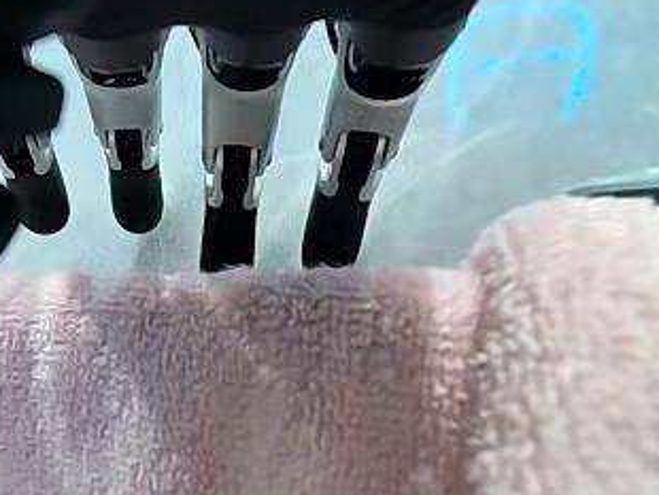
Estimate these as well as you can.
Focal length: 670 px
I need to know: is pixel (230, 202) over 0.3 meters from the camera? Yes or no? No
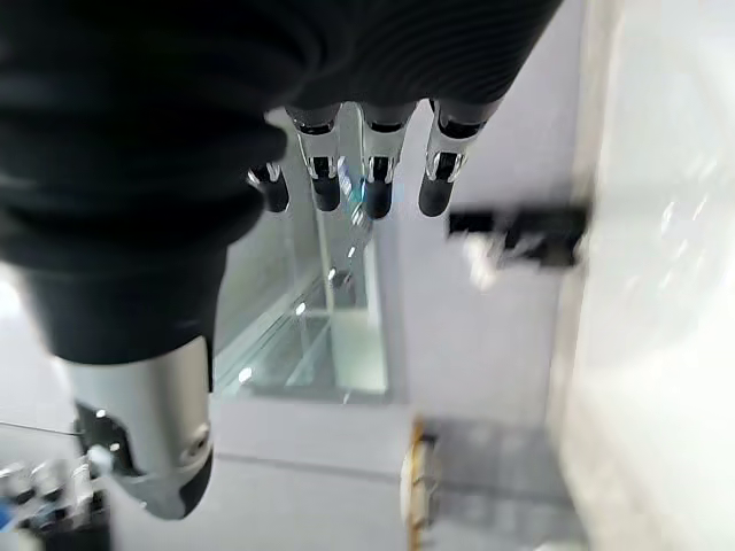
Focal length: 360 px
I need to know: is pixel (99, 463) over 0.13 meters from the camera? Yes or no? No
